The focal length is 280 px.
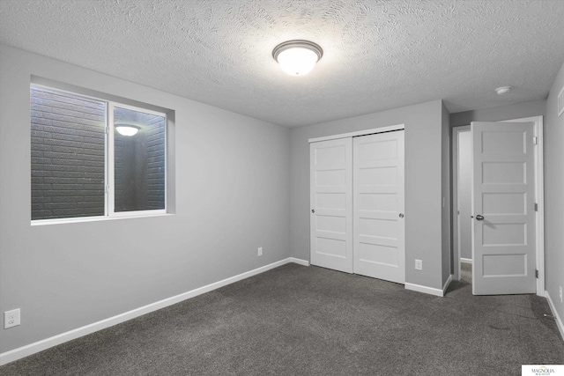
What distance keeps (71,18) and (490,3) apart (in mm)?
2575

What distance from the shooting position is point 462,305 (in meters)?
3.06

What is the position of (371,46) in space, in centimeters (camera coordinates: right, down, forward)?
(68, -108, 212)

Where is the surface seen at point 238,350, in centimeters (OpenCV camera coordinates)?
(-35, 131, 224)

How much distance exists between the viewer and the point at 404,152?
3.72 m

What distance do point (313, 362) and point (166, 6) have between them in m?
2.61

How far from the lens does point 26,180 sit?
7.23 ft

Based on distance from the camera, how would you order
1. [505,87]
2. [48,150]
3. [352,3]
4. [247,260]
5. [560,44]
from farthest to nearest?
1. [247,260]
2. [505,87]
3. [48,150]
4. [560,44]
5. [352,3]

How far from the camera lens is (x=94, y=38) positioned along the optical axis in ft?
6.59

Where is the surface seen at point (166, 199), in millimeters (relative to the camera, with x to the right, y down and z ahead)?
(-1382, 137, 3311)

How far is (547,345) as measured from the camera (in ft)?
7.41

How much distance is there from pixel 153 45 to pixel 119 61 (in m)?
0.48

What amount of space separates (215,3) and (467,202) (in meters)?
5.30

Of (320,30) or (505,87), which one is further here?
(505,87)

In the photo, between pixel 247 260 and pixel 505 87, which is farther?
pixel 247 260

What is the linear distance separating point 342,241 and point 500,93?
2.72 metres

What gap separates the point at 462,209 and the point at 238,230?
4.17 m

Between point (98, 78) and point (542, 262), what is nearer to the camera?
point (98, 78)

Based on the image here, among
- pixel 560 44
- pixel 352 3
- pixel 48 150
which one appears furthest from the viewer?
pixel 48 150

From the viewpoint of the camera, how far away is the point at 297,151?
4863 mm

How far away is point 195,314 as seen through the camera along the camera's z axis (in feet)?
9.49

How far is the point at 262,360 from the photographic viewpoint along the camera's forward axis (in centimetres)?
211

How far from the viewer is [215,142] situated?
3686mm
